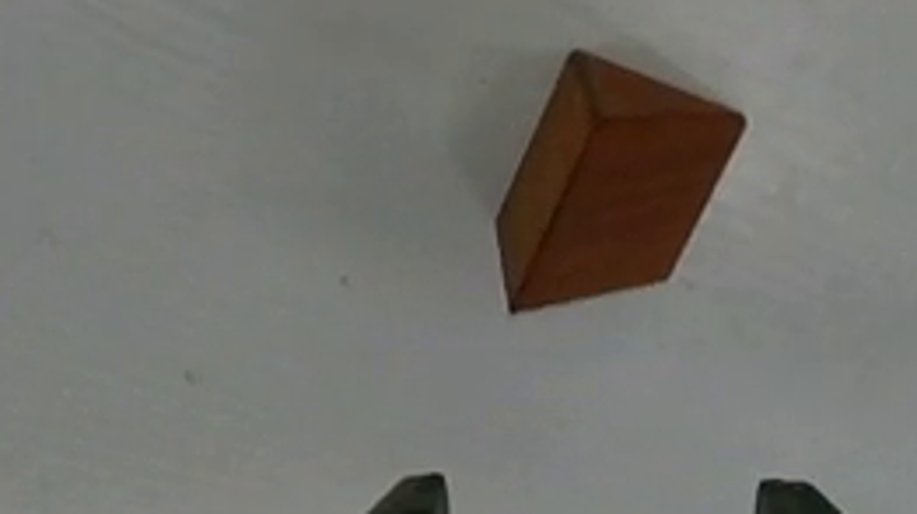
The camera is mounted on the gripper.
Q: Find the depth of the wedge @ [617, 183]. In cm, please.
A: 17.1 cm
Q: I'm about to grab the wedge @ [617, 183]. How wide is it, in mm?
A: 24 mm
